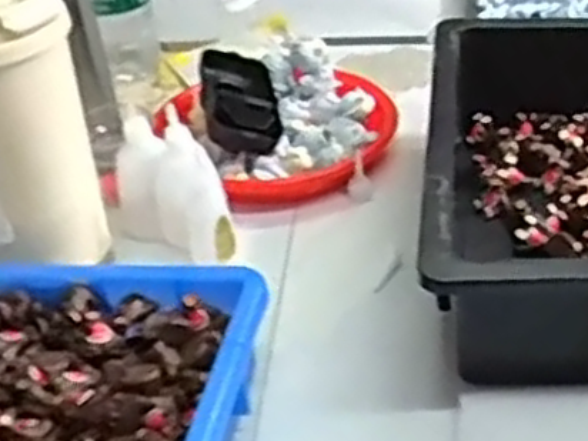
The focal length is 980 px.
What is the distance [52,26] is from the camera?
57.8 cm

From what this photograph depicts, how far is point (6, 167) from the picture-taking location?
1.932 ft

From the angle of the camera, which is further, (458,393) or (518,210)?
(518,210)

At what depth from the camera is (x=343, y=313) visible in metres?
0.605

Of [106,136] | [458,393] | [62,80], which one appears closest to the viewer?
[458,393]

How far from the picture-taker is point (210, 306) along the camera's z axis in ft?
1.787

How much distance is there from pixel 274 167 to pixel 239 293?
0.178 meters

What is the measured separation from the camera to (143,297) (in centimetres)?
56.0

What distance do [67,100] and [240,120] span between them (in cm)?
13.0

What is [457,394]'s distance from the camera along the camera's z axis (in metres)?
0.524

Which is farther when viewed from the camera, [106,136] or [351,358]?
[106,136]

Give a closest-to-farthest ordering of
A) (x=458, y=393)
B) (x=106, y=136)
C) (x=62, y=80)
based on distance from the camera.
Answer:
(x=458, y=393) < (x=62, y=80) < (x=106, y=136)

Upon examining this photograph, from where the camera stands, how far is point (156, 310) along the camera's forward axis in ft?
1.826

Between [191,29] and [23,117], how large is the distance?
1.171 ft

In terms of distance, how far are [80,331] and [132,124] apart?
0.163 meters

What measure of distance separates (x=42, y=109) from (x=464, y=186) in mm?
273

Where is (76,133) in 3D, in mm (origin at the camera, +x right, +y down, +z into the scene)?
(-123, -51, 618)

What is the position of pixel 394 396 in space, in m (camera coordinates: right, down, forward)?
(0.056, 0.096, 0.540)

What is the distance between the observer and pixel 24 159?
59.5 cm

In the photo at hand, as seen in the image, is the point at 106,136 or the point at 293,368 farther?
the point at 106,136

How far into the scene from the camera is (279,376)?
1.868ft

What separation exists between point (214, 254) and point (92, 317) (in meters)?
0.115

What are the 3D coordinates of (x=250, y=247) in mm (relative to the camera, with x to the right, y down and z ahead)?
(-26, 18, 665)
